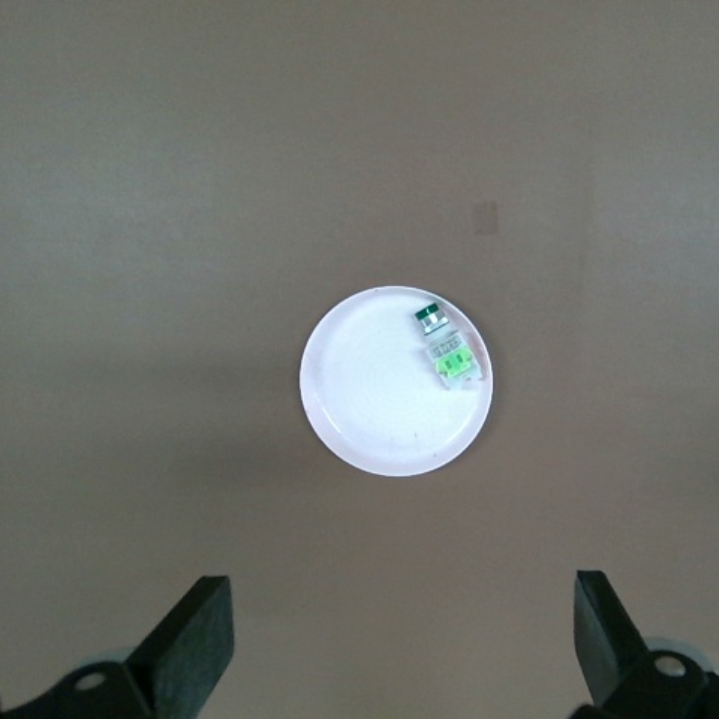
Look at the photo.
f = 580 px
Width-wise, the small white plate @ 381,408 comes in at 18 centimeters.
